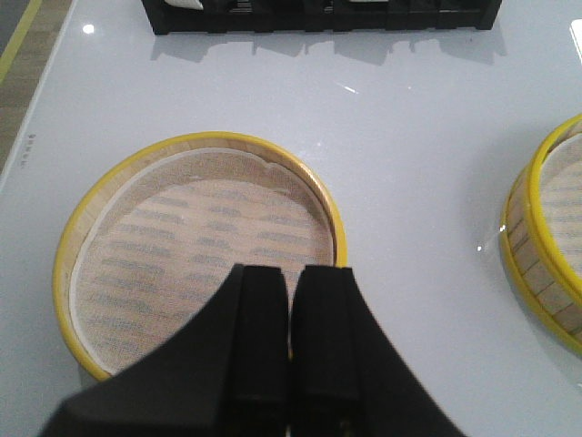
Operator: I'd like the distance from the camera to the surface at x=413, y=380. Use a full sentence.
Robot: The distance between the lens and the surface at x=413, y=380 is 7.5 centimetres.
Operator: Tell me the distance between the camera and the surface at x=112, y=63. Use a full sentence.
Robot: Measured from the camera, the surface at x=112, y=63 is 53.6 centimetres away.
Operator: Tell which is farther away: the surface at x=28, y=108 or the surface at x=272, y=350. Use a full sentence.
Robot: Comparing the surface at x=28, y=108 with the surface at x=272, y=350, the object at greater depth is the surface at x=28, y=108.
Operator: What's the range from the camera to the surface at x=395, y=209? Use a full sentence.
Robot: Relative to the camera, the surface at x=395, y=209 sits at a depth of 41.6 centimetres.
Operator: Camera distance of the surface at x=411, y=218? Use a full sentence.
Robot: The camera is separated from the surface at x=411, y=218 by 41.0 centimetres.
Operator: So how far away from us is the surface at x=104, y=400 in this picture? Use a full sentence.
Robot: The surface at x=104, y=400 lies at roughly 6.4 centimetres from the camera.
